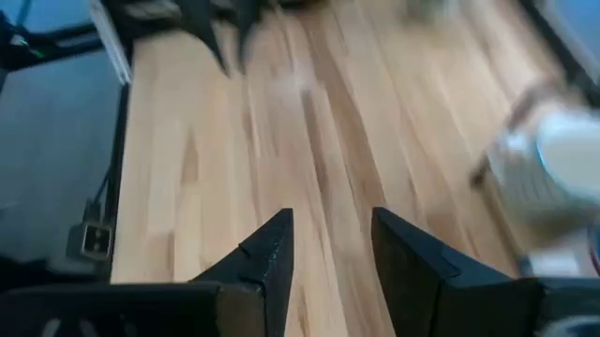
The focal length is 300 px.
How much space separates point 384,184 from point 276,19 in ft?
1.300

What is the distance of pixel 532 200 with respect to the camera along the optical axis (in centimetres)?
29.3

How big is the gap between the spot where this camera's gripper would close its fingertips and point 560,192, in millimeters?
253

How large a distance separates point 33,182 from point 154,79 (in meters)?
0.269

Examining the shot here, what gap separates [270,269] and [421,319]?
37mm

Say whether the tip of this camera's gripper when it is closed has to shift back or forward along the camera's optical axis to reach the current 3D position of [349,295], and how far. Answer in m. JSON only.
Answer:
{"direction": "forward", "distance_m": 0.269}

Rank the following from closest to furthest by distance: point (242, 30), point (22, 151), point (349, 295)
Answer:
point (242, 30)
point (349, 295)
point (22, 151)

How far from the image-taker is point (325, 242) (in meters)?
0.409

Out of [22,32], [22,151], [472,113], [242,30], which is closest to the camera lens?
[242,30]

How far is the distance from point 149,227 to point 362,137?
0.349 meters

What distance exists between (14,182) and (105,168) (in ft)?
0.553

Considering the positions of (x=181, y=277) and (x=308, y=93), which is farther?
(x=308, y=93)

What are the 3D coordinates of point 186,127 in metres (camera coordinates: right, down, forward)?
(-0.204, -0.071, 0.517)

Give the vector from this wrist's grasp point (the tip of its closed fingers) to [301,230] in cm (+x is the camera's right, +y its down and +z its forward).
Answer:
(-1.7, 6.7, 31.1)

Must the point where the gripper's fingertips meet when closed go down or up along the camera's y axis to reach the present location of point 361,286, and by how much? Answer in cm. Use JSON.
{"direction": "down", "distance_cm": 13.0}

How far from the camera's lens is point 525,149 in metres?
0.282

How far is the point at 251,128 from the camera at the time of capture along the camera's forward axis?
49.9cm

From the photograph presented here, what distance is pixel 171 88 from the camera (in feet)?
1.833

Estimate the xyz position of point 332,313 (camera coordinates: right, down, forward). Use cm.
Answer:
(3.3, 17.8, 37.3)

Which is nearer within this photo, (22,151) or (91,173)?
(91,173)

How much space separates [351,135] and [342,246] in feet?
0.557

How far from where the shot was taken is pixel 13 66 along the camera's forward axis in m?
0.633

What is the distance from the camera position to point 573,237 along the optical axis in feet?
1.013

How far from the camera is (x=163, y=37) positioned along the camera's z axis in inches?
24.27

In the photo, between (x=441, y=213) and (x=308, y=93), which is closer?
(x=441, y=213)

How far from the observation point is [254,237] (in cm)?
8.0

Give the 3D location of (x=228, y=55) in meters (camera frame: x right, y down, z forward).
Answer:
(-0.144, -0.212, 0.564)
